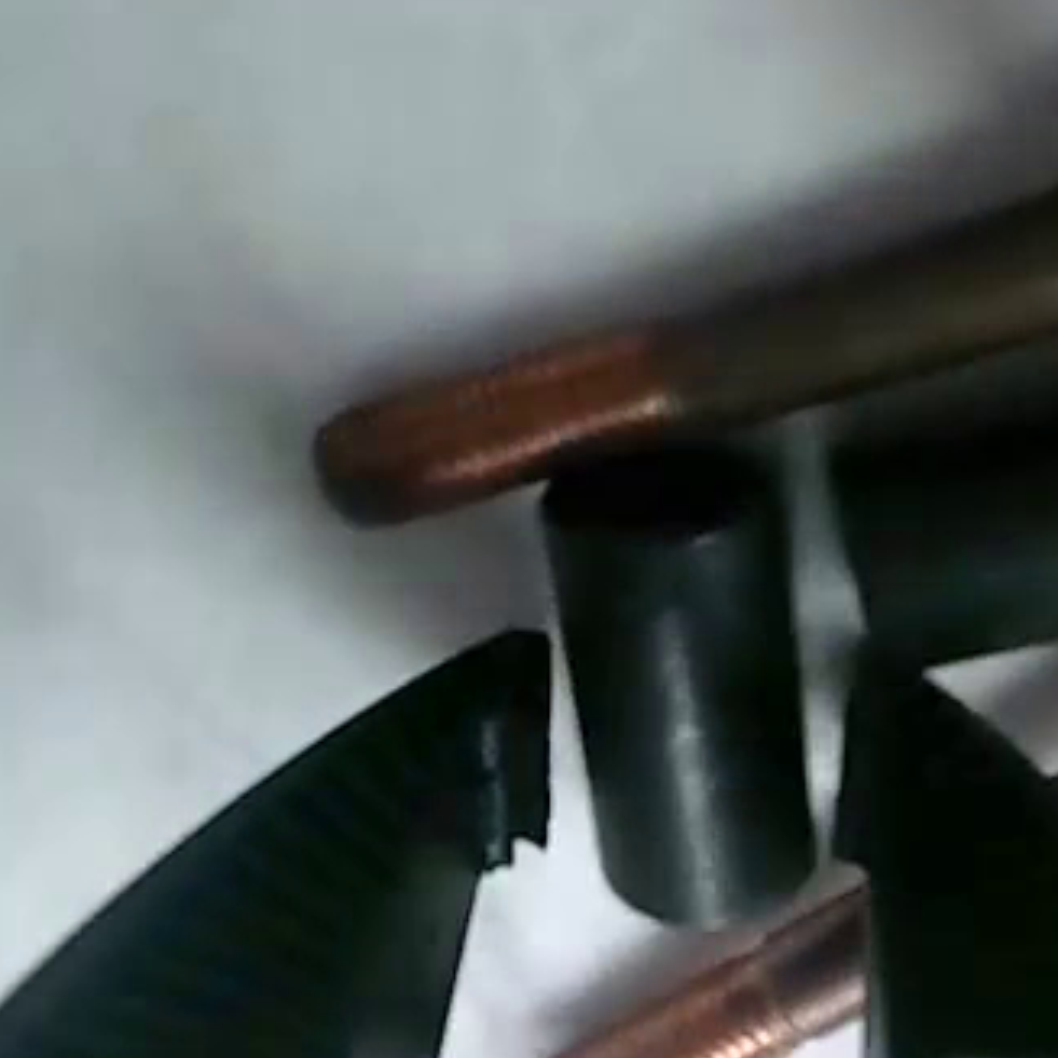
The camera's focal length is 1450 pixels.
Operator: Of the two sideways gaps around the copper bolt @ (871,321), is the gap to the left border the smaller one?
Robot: no
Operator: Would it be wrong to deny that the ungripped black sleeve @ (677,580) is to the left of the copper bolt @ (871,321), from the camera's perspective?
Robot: yes
